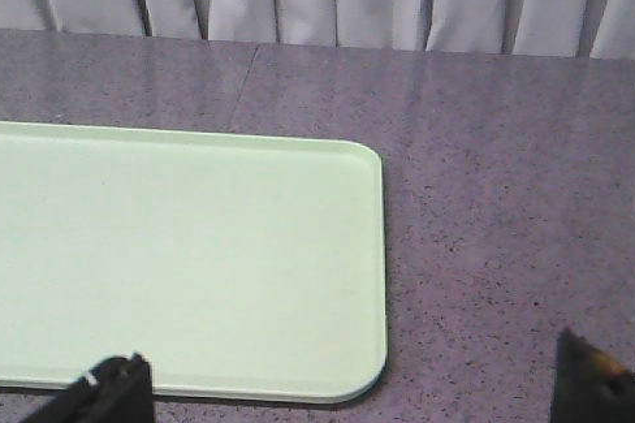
### Need to know: does aligning with the tray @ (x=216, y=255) require a leftward move of the jaws? Format: JSON
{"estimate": true}

### How far must I push the gripper forward so the fingertips line up with the tray in cm? Format: JSON
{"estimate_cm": 30.0}

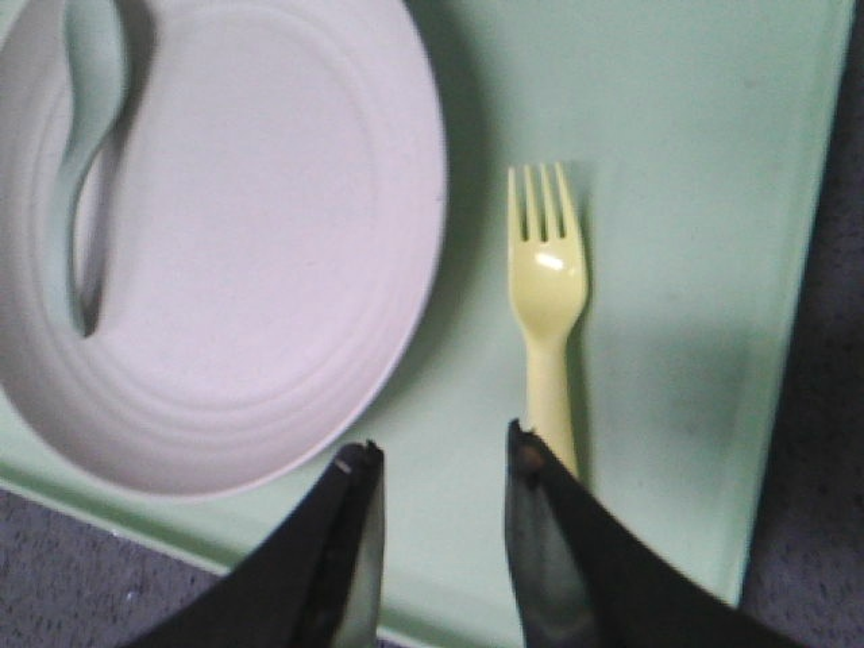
### Need to know: does aligning with the fork @ (x=547, y=266) require a leftward move of the jaws? Format: JSON
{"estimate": false}

### How far must I push the gripper forward so the fingertips line up with the plate @ (x=262, y=203) in cm? Format: JSON
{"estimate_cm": 16.0}

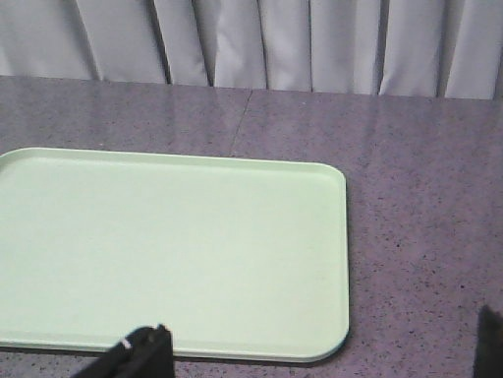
### Need to know: does aligning with the tray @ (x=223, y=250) require a leftward move of the jaws? Format: JSON
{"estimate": true}

### How far must I push the gripper forward so the fingertips line up with the tray in cm? Format: JSON
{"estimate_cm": 29.9}

